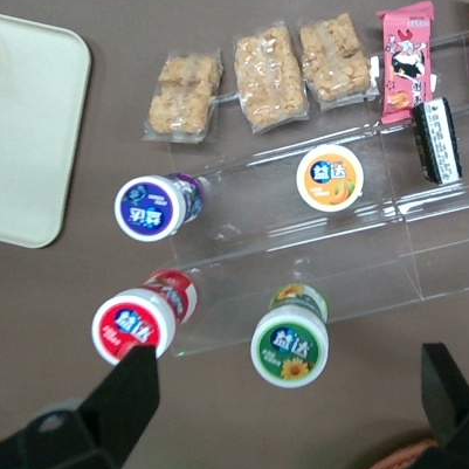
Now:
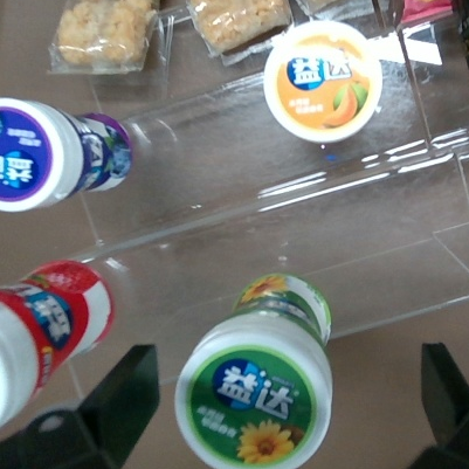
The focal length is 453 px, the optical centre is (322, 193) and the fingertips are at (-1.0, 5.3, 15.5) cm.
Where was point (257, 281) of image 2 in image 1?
[286, 287]
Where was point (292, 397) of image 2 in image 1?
[309, 347]
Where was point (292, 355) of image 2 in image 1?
[309, 326]
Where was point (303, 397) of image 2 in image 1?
[314, 347]
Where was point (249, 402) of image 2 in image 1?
[288, 349]
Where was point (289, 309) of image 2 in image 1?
[306, 304]
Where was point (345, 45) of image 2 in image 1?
[343, 159]
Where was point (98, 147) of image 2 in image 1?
[189, 201]
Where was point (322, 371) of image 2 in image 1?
[323, 335]
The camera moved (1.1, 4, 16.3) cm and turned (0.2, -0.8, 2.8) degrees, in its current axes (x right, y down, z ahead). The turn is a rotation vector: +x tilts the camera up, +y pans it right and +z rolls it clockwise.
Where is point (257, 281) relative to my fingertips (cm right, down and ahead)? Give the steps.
In image 1: (286, 287)
Lens distortion: small
Corrected for the turn = (286, 287) rotated by (-0.2, 0.8, -2.8) degrees = (297, 290)
Shift in x = 297 - 257 = 40 px
Pixels from centre = 297 - 322 = -25 px
Depth = (focal length * move right - pixels from centre * move ahead) / shift = (453 * 1.1 - (-25) * 16.3) / 40 = (498.3 - (-407.5)) / 40 = 905.8 / 40 = 22.6 cm
Right of the camera = (x - centre x) * depth / focal length = (257 - 322) * 22.6 / 453 = -3.2 cm
Down from the camera = (y - centre y) * depth / focal length = (281 - 193) * 22.6 / 453 = 4.4 cm
Offset = (right, down, depth) - fingertips = (-3.2, 4.4, 22.6) - (-1.0, 5.3, 15.5) = (-2.2, -0.9, 7.1) cm
Between the fingers? no
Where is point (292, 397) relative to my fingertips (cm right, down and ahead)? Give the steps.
In image 1: (309, 347)
Lens distortion: small
Corrected for the turn = (309, 347) rotated by (-0.2, 0.8, -2.8) degrees = (323, 349)
Shift in y = 349 - 397 = -48 px
Pixels from centre = 349 - 193 = 156 px
Depth = (focal length * move down - pixels from centre * move ahead) / shift = (453 * 4 - 156 * 16.3) / (-48) = (1812 - 2542.8) / (-48) = -730.8 / (-48) = 15.2 cm
Right of the camera = (x - centre x) * depth / focal length = (292 - 322) * 15.2 / 453 = -1.0 cm
Down from the camera = (y - centre y) * depth / focal length = (397 - 193) * 15.2 / 453 = 6.8 cm
Offset = (right, down, depth) - fingertips = (-1.0, 6.8, 15.2) - (-1.0, 5.3, 15.5) = (0.0, 1.5, -0.3) cm
Between the fingers? maybe
